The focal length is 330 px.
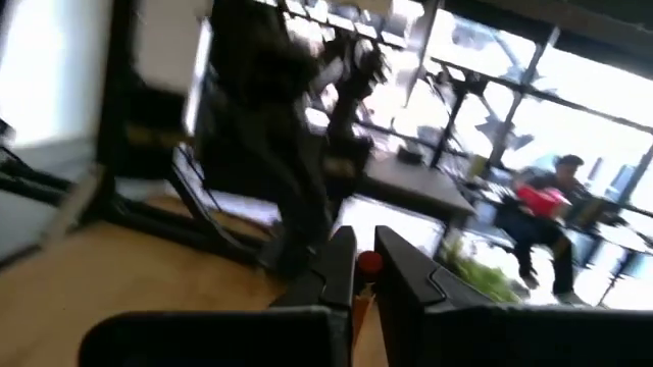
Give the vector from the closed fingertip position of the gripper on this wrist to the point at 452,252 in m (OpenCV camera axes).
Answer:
(0.173, 0.086, 0.398)

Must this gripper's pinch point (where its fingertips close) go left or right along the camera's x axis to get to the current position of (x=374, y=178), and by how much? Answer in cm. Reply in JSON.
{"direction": "right", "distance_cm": 10.0}

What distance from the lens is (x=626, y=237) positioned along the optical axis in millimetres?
2361

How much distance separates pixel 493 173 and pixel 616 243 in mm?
1340

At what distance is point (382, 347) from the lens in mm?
502

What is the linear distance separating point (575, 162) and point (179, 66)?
3.641 m

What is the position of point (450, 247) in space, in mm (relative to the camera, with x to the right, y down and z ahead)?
(183, 98, 516)

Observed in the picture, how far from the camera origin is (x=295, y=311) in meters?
0.036

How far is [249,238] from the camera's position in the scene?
0.651 metres

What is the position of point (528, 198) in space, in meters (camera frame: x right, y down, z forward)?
(1.308, 0.095, 2.212)

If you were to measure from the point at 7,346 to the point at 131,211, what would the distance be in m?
0.295

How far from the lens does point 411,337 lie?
0.062 meters

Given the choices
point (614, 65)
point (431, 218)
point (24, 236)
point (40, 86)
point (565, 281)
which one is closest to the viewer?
point (24, 236)

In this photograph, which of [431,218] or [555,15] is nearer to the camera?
[431,218]

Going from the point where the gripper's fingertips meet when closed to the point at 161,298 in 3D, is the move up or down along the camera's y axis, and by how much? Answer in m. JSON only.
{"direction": "down", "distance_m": 0.140}

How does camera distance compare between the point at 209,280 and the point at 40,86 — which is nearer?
the point at 209,280

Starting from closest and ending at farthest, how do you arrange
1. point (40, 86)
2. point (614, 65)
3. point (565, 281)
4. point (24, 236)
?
point (24, 236), point (40, 86), point (565, 281), point (614, 65)

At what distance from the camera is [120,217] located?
58.4 cm

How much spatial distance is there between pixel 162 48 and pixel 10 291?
9.319 feet

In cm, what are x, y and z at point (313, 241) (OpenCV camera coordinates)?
(-3.4, 10.2, 59.7)

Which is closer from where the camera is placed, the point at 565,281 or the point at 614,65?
the point at 565,281

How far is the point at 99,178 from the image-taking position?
552 millimetres

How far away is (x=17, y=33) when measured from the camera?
2166 millimetres

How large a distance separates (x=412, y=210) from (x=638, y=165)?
12.334 ft

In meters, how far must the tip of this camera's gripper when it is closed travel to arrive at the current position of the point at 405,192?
0.773

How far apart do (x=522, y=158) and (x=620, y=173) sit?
98.2 cm

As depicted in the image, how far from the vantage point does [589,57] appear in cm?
311.2
